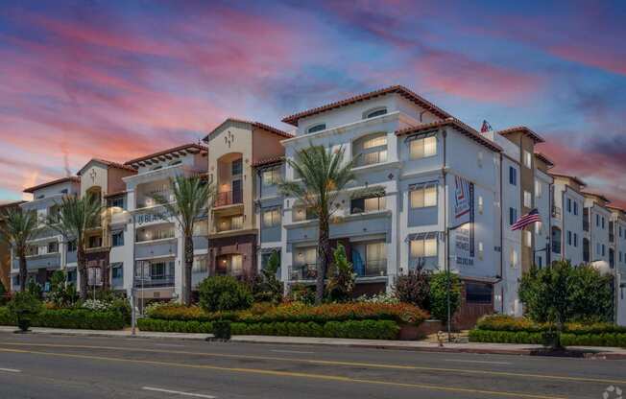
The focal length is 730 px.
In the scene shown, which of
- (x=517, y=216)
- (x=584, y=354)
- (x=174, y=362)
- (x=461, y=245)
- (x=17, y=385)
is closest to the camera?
(x=17, y=385)

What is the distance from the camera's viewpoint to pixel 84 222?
68.5 meters

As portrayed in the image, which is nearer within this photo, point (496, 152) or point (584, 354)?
point (584, 354)

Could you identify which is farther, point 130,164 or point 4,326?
point 130,164

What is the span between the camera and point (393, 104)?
1912 inches

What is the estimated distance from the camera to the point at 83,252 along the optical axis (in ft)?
226

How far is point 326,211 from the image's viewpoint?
46.1 meters

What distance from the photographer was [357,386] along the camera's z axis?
15.5 meters

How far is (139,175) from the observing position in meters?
69.0

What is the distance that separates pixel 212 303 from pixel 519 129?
26.8 metres

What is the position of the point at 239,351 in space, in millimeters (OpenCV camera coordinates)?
(-2765, 5729, 27359)

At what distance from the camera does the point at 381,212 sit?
47750 mm

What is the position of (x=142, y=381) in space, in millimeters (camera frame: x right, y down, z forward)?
(-3913, 4178, 16688)

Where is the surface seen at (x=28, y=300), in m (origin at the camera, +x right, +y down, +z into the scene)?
(-22.29, 7.93, 56.91)

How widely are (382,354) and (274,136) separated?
3559 cm

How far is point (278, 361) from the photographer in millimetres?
22141

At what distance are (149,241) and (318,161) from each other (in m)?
28.7

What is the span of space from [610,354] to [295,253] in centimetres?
2952

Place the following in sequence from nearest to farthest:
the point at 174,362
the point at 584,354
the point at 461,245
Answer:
1. the point at 174,362
2. the point at 584,354
3. the point at 461,245

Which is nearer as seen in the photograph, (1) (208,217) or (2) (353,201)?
(2) (353,201)

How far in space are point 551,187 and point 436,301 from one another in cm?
2583

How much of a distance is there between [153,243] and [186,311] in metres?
20.8

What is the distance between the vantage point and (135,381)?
16.7m
